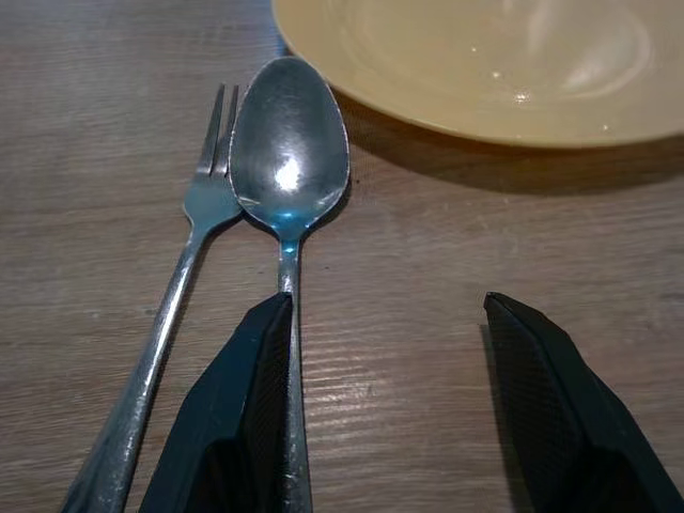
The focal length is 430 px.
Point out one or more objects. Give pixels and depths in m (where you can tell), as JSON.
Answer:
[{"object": "fork", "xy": [175, 290], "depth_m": 0.112}, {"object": "yellow plate", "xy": [503, 63]}, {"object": "spoon", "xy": [285, 182], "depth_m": 0.130}]

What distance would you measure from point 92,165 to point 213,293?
7.0 cm

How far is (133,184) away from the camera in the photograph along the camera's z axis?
139 millimetres

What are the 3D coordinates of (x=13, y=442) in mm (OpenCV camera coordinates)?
(-75, 43, 98)

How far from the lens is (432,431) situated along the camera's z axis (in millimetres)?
98

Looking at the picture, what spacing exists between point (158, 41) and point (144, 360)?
145 mm

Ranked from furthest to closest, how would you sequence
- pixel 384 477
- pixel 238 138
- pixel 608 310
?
1. pixel 238 138
2. pixel 608 310
3. pixel 384 477

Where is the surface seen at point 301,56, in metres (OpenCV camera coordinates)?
(-0.013, -0.063, 0.138)

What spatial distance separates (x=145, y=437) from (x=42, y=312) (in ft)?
0.158

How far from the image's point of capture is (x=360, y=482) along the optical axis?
0.300ft

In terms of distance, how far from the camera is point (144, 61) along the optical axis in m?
0.177

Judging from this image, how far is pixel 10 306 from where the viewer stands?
118 mm

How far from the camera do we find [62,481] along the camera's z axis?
0.304 feet

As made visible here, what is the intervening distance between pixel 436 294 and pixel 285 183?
55 millimetres

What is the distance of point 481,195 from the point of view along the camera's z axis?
0.133 meters

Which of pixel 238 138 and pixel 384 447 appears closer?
pixel 384 447

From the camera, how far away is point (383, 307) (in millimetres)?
114

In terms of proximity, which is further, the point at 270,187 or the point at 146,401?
the point at 270,187
